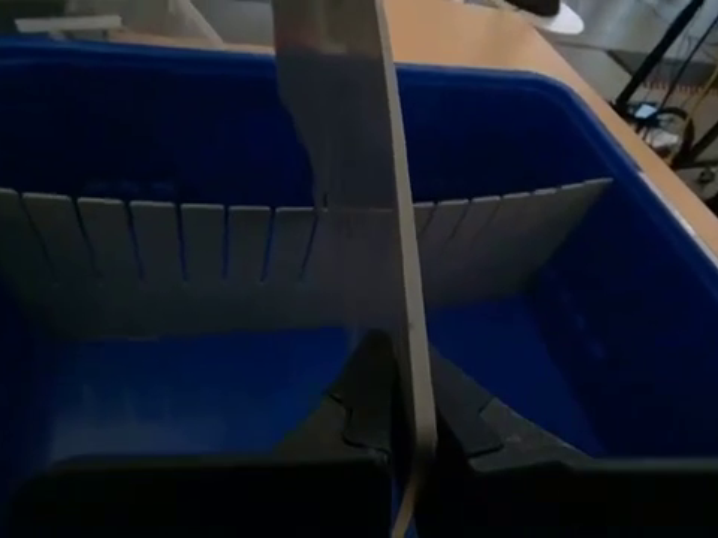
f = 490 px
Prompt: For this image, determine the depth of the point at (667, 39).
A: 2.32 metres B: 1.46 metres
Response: A

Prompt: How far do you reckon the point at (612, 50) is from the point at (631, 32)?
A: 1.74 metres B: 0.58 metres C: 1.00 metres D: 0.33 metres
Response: B

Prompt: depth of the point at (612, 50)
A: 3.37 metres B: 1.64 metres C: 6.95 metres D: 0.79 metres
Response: A

